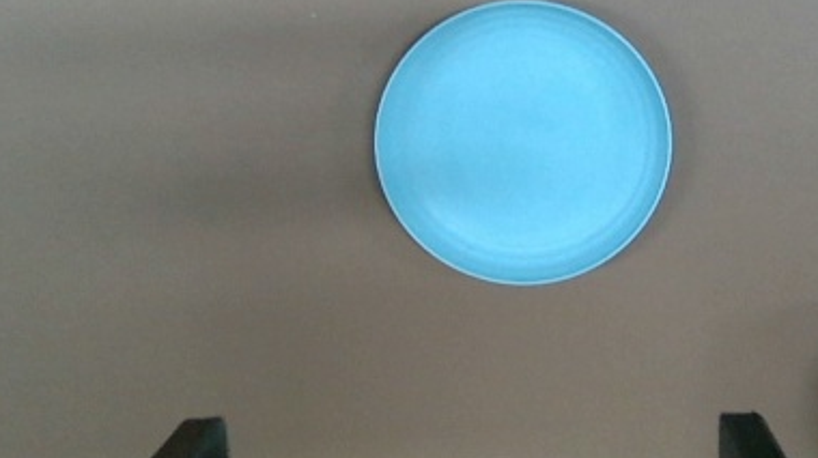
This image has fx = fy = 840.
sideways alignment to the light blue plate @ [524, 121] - right: 0.9 centimeters
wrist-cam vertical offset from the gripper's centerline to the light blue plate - up: 1.3 centimeters
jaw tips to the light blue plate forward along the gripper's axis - 41.6 centimeters
